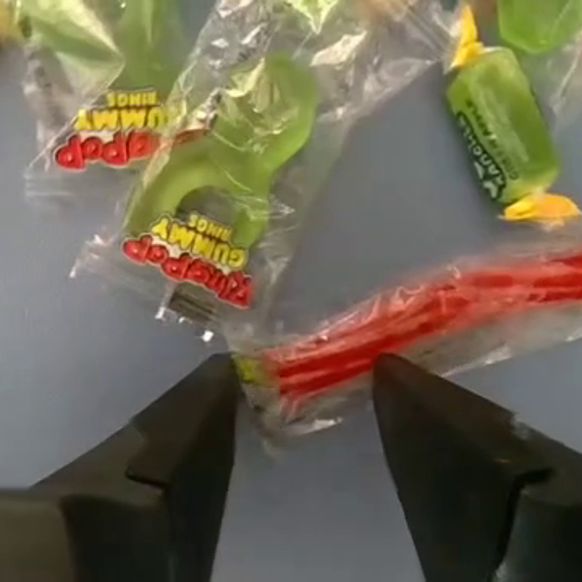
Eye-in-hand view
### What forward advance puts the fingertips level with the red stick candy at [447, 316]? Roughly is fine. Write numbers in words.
eight millimetres

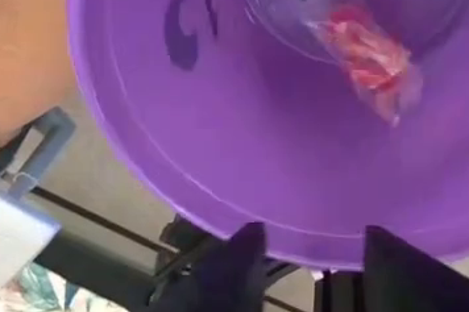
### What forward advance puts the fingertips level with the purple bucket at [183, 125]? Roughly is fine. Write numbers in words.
sixty-one millimetres

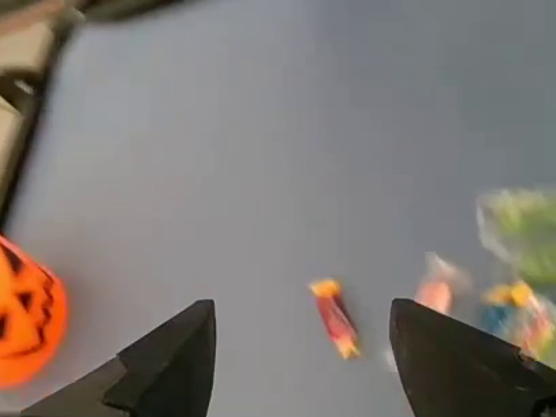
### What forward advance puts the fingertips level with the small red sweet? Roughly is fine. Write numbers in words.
one hundred fifty-eight millimetres

